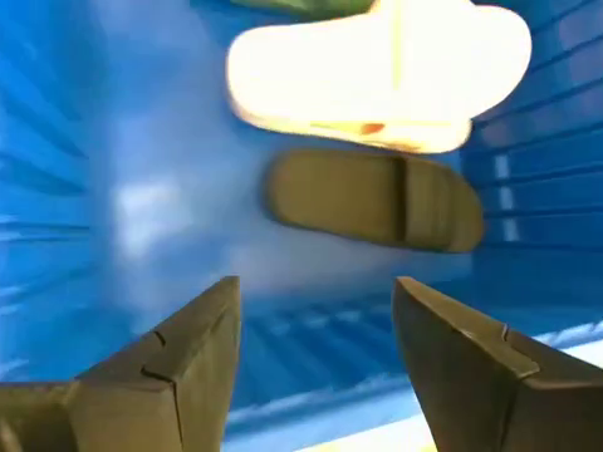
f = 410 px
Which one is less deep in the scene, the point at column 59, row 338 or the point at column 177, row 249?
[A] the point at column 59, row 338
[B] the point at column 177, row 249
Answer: A
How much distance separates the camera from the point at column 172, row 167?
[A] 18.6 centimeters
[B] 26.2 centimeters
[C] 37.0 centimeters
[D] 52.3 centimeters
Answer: C
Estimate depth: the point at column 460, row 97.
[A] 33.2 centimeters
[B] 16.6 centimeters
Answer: A
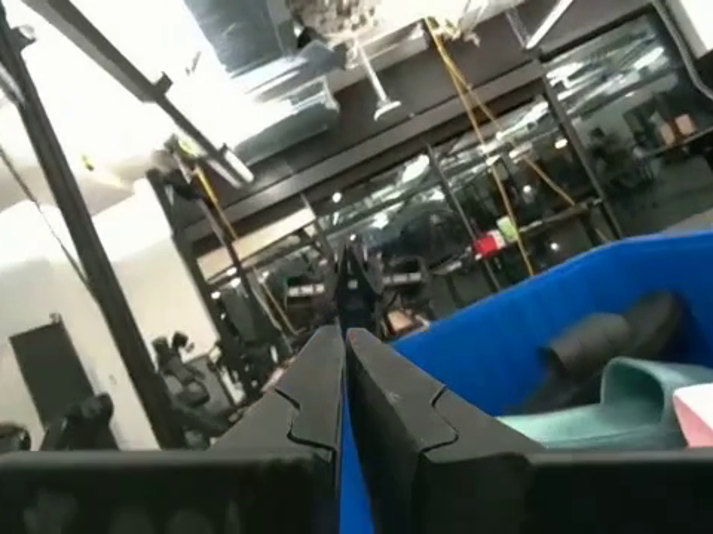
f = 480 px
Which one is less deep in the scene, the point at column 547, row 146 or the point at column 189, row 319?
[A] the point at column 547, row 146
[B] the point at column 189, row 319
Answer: B
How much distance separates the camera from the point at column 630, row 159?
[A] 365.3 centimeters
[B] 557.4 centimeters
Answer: B
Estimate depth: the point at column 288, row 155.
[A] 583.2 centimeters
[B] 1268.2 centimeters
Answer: A
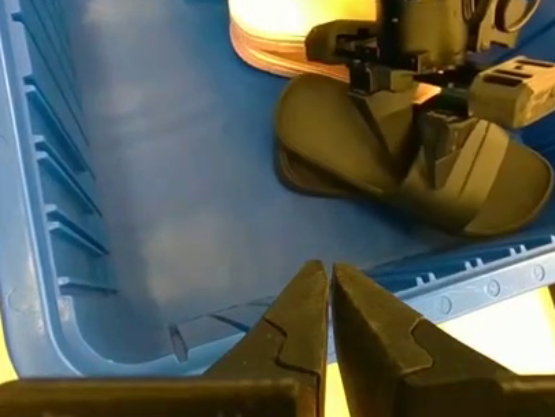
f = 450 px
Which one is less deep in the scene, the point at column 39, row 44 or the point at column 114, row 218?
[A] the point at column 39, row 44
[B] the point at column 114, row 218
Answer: A
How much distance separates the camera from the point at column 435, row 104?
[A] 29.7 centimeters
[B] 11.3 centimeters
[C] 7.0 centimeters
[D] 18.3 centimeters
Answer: A
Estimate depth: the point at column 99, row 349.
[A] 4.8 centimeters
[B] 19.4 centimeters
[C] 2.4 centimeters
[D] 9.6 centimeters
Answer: B
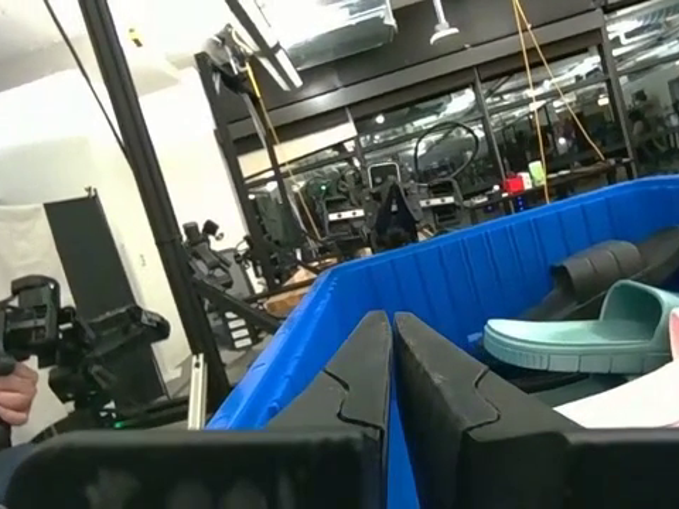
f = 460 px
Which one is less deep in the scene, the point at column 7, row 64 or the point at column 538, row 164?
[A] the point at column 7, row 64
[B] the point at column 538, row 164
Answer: A
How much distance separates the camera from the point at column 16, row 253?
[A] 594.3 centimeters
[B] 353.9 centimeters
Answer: B
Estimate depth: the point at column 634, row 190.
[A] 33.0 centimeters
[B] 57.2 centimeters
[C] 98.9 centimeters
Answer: B
